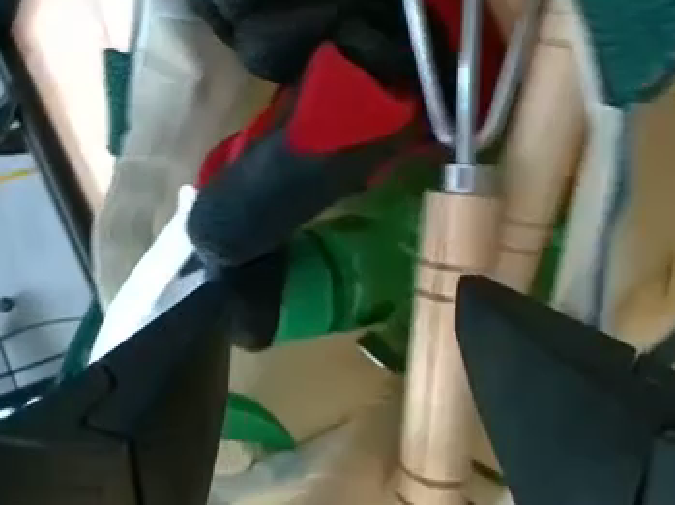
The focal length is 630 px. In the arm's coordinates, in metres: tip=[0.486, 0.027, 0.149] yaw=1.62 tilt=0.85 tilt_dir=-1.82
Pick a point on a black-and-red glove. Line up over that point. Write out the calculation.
Black-and-red glove: at (285, 126)
Going straight down, the gripper lands at: (453, 264)
Offset right in the image ~ -0.022 m
Offset up in the image ~ 0.029 m
Image right, in the arm's axes = (cos(yaw), sin(yaw)) = (cos(1.62), sin(1.62)) = (-0.049, 0.999)
Image up, in the arm's axes = (-sin(yaw), cos(yaw)) = (-0.999, -0.049)
Move = offset right * image right + offset up * image up = -0.022 * (-0.049, 0.999) + 0.029 * (-0.999, -0.049) = (-0.028, -0.023) m
Goal = tip + move = (0.486, 0.027) + (-0.028, -0.023) = (0.458, 0.004) m
Length of the move = sqrt((-0.028)**2 + (-0.023)**2) = 0.036 m
Lined up before the move (within 0.02 m)? 0.036 >= 0.02, so no
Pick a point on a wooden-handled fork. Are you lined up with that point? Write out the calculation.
Wooden-handled fork: at (453, 223)
Going straight down, the gripper lands at: (453, 264)
Offset right in the image ~ -0.001 m
Offset up in the image ~ 0.009 m
Image right, in the arm's axes = (cos(yaw), sin(yaw)) = (cos(1.62), sin(1.62)) = (-0.049, 0.999)
Image up, in the arm's axes = (-sin(yaw), cos(yaw)) = (-0.999, -0.049)
Move = offset right * image right + offset up * image up = -0.001 * (-0.049, 0.999) + 0.009 * (-0.999, -0.049) = (-0.009, -0.001) m
Goal = tip + move = (0.486, 0.027) + (-0.009, -0.001) = (0.477, 0.026) m
Length of the move = sqrt((-0.009)**2 + (-0.001)**2) = 0.009 m
Lined up (within 0.02 m)? 0.009 < 0.02, so yes
